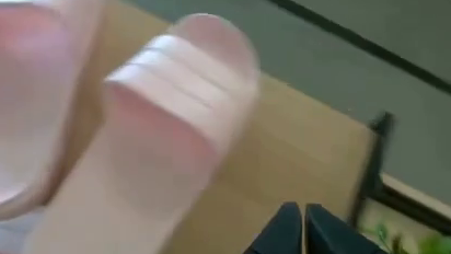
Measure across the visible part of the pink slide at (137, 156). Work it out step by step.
Physical size ≈ 8.2 cm
Endpoints: (98, 132), (198, 195)
Size in pixels = √((198 − 98)² + (195 − 132)²) = 118 px
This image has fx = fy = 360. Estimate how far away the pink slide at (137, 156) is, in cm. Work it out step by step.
Distance from the camera = focal length × physical size / size in pixels = 360 × 8.2 / 118 = 25.0 cm
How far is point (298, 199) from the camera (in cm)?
31.5
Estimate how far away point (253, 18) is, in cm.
148.8
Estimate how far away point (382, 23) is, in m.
1.661
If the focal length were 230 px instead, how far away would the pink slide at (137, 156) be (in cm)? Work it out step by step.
Distance from the camera = focal length × physical size / size in pixels = 230 × 8.2 / 118 = 16.0 cm
